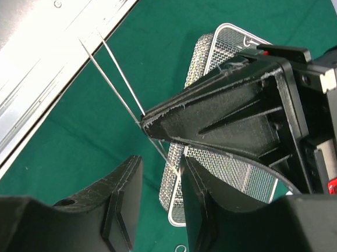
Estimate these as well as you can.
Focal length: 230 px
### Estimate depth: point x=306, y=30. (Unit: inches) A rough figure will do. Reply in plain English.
By my estimate, point x=306, y=30 is 22 inches from the camera.

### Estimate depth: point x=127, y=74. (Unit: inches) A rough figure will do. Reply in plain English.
By my estimate, point x=127, y=74 is 15 inches from the camera.

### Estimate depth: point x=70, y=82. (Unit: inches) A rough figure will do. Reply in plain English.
By my estimate, point x=70, y=82 is 14 inches from the camera.

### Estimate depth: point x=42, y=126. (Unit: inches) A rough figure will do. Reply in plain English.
By my estimate, point x=42, y=126 is 13 inches from the camera.

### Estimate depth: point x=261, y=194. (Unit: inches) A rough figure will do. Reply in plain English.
By my estimate, point x=261, y=194 is 20 inches from the camera.

